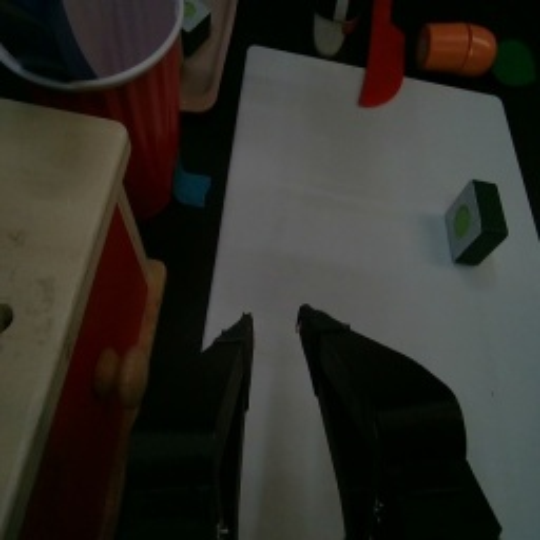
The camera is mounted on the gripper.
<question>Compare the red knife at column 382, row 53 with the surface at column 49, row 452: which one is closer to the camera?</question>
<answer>The closer one is the surface at column 49, row 452.</answer>
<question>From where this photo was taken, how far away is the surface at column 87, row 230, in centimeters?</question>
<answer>It's roughly 10.9 cm from the lens.</answer>
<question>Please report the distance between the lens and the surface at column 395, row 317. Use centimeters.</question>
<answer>Roughly 21.4 cm from the viewpoint.</answer>
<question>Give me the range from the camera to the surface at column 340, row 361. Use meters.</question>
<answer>It's roughly 0.094 m from the lens.</answer>
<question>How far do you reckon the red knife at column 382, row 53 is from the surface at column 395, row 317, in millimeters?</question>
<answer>~203 mm</answer>
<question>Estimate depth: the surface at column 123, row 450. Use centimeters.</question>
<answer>Close to 16.7 cm.</answer>
